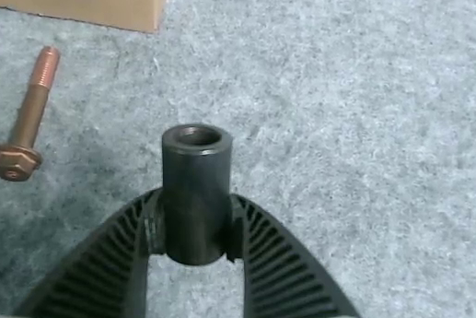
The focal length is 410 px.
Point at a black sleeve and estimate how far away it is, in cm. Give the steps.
Location: (195, 178)
Opposite edges: (197, 123), (197, 264)
Span in pixels = 264 - 123 = 141 px
Actual span ≈ 4.1 cm
Depth = focal length * actual span / span in pixels = 410 * 4.1 / 141 = 11.9 cm
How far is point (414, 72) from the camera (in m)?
0.245
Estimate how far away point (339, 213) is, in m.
0.191
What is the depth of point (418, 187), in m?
0.203
